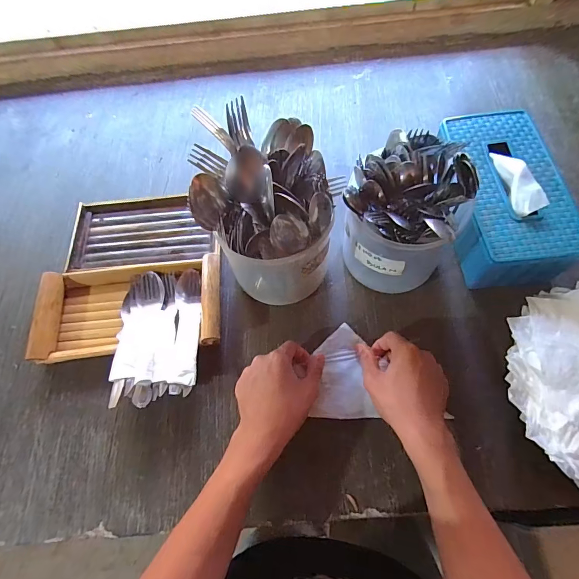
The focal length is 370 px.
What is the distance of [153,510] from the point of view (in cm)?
42.3

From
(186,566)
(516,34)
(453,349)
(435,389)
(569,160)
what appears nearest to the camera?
(186,566)

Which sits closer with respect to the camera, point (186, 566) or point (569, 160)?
point (186, 566)

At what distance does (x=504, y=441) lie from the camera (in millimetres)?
432

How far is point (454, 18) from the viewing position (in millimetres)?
710

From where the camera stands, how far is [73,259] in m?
0.555

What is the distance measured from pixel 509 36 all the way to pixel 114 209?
2.649 feet

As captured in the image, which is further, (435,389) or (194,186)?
(435,389)

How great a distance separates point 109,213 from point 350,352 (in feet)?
1.414

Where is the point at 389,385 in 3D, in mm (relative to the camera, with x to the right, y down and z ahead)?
(109, 106, 406)

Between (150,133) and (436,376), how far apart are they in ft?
2.025

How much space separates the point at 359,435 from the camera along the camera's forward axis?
1.440 ft

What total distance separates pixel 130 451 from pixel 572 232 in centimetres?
59.5

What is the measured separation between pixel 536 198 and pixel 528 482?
0.328m

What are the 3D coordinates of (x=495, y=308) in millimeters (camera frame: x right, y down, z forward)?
(274, 25, 493)

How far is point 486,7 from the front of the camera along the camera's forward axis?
2.277 ft

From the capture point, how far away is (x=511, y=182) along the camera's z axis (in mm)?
470

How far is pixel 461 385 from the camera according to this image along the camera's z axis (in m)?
0.465

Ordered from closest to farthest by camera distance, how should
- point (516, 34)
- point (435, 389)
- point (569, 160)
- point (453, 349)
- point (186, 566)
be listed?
point (186, 566)
point (435, 389)
point (453, 349)
point (569, 160)
point (516, 34)

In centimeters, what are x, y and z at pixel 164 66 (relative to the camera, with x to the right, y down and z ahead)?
(-23.8, -42.3, 70.3)

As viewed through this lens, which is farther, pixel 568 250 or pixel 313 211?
pixel 568 250

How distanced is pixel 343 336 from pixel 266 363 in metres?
0.120

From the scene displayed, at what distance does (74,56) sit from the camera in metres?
0.700
